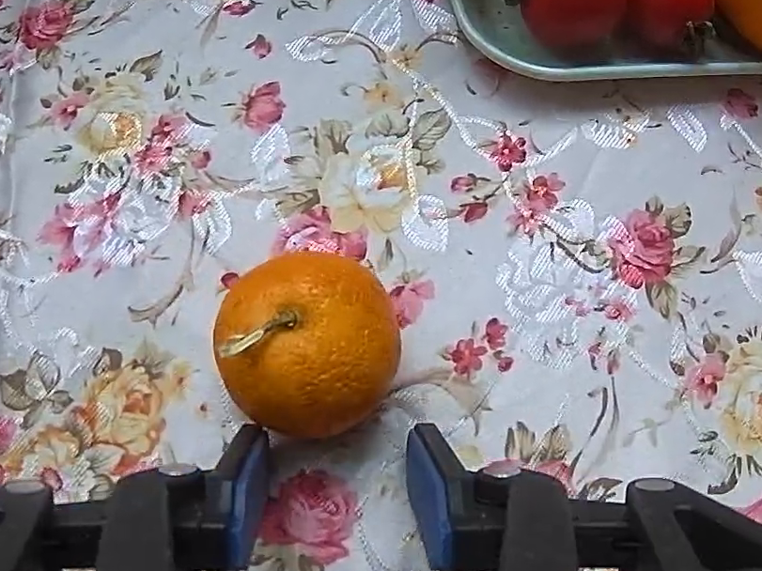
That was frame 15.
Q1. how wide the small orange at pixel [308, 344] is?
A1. 3.6 centimetres

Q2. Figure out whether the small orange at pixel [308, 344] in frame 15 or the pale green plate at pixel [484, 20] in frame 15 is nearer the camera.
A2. Looks like the small orange.

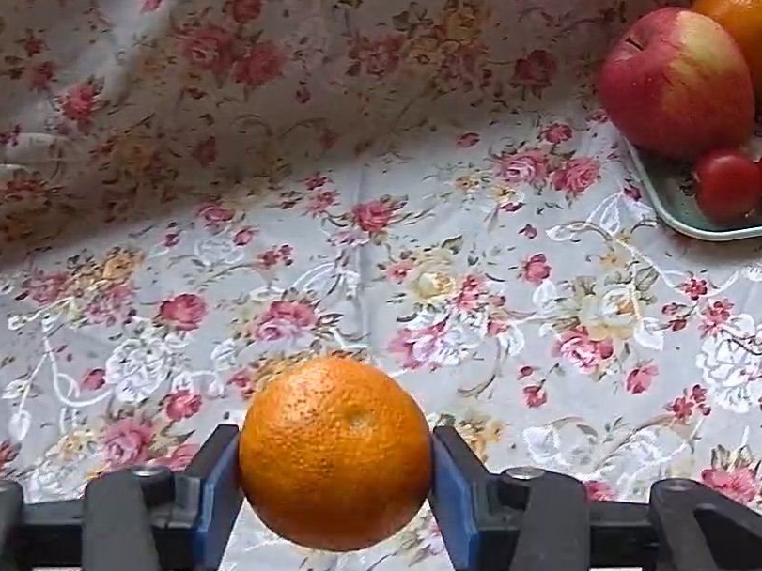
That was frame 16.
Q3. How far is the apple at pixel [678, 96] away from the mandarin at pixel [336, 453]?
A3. Roughly 24.7 centimetres.

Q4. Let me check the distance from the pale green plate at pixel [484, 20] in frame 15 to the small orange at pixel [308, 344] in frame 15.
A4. Approximately 12.9 centimetres.

